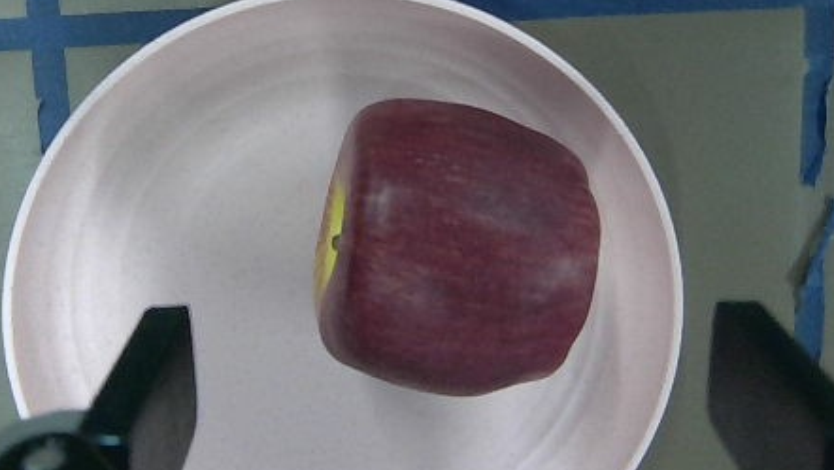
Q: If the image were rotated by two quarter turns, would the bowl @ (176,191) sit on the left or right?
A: Right
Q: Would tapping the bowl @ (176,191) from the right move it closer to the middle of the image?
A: No
